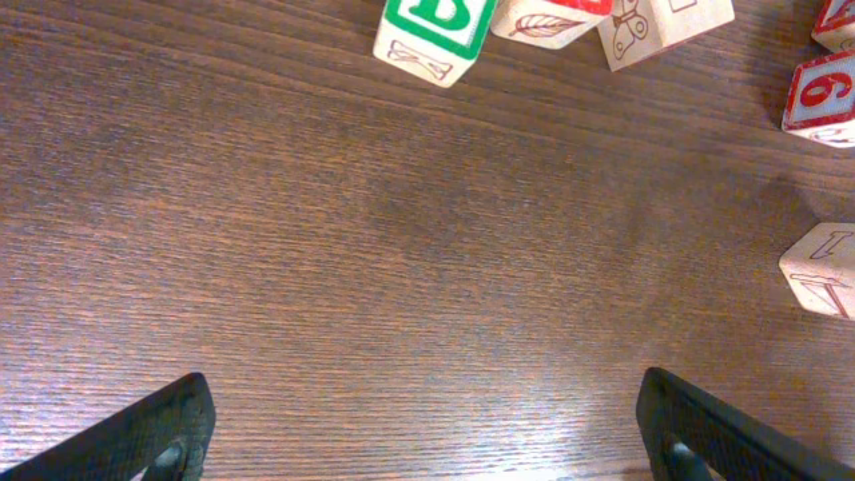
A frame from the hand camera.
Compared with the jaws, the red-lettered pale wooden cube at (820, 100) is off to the right.
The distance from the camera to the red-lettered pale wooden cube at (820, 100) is 17.3 centimetres.
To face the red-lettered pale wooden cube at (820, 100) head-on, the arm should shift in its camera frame up.
